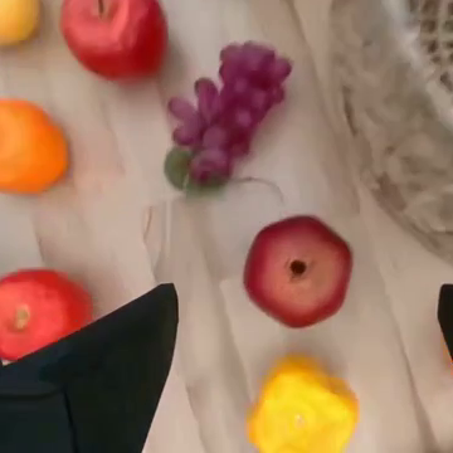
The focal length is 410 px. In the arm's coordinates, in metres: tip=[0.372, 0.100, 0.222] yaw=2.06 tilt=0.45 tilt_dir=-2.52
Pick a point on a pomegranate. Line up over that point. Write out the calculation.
Pomegranate: at (298, 269)
Going straight down, the gripper lands at: (310, 278)
Gap right in the image ~ -0.007 m
Gap up in the image ~ 0.005 m
Image right, in the arm's axes = (cos(yaw), sin(yaw)) = (cos(2.06), sin(2.06)) = (-0.470, 0.883)
Image up, in the arm's axes = (-sin(yaw), cos(yaw)) = (-0.883, -0.470)
Move = gap right * image right + gap up * image up = -0.007 * (-0.470, 0.883) + 0.005 * (-0.883, -0.470) = (-0.001, -0.009) m
Goal = tip + move = (0.372, 0.100) + (-0.001, -0.009) = (0.371, 0.091) m
Length of the move = sqrt((-0.001)**2 + (-0.009)**2) = 0.009 m
Already lined up (within 0.02 m)? 0.009 < 0.02, so yes
